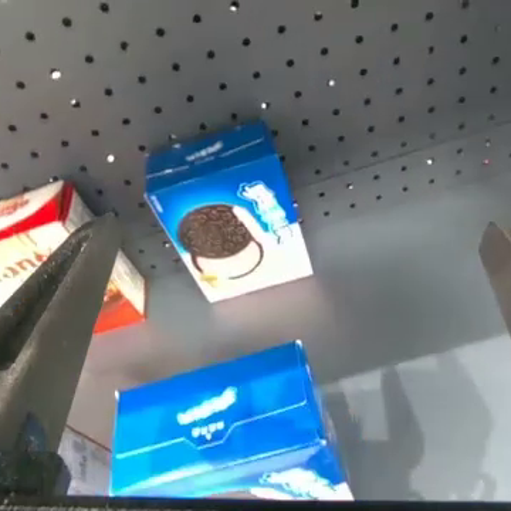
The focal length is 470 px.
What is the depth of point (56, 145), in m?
0.350
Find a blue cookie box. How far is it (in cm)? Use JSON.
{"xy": [223, 427], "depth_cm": 19.7}
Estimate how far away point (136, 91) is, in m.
0.330
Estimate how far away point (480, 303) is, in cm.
36.0
